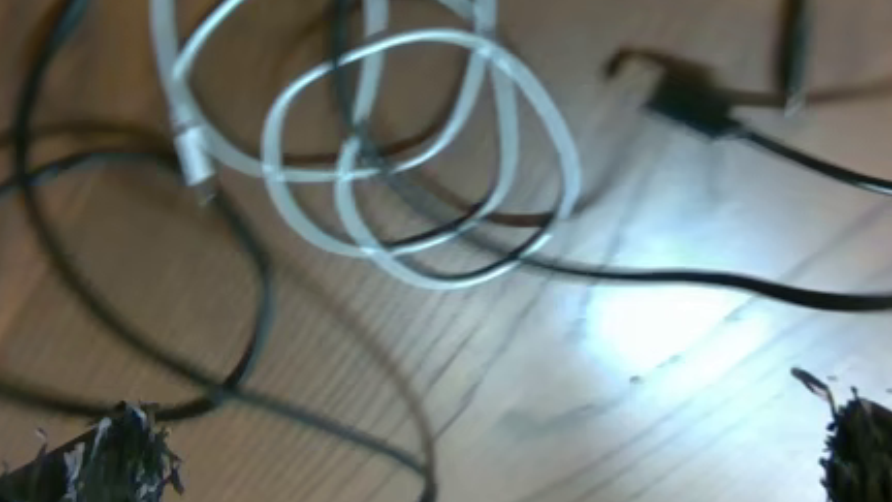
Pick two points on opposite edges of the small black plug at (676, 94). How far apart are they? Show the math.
Real size ≈ 1.9 cm
Opposite edges: (665, 117), (691, 63)
Apparent size = √((691 - 665)² + (117 - 63)²) = 60 px
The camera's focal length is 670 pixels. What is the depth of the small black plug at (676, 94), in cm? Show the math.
Depth = focal length · real size / apparent size = 670 · 1.9 / 60 = 21.2 cm
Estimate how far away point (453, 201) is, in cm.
23.9
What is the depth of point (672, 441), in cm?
29.6
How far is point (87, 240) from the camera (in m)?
0.239
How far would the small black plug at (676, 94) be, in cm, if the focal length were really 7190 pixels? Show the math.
Depth = focal length · real size / apparent size = 7190 · 1.9 / 60 = 227.7 cm
